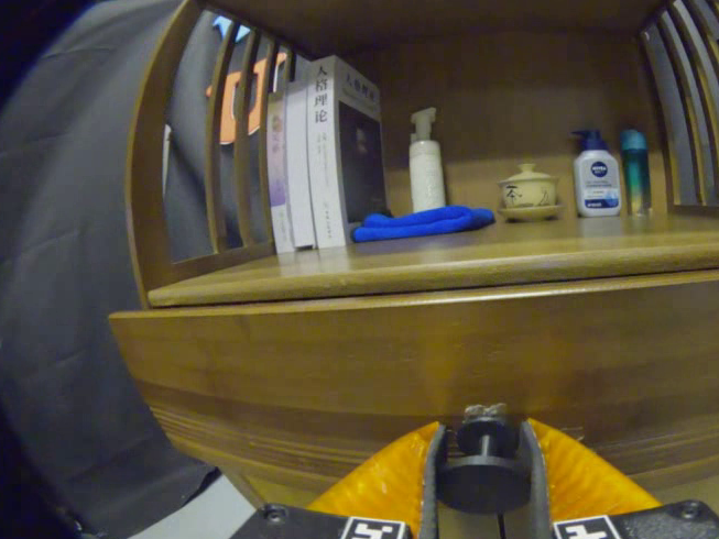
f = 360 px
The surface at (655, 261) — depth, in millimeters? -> 113mm
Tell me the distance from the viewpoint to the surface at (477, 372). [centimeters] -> 14.0cm
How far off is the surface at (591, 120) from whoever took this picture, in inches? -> 15.1in
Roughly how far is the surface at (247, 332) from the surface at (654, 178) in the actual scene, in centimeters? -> 52.8cm
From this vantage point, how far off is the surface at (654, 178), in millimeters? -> 354mm
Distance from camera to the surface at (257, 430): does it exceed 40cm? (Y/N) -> N
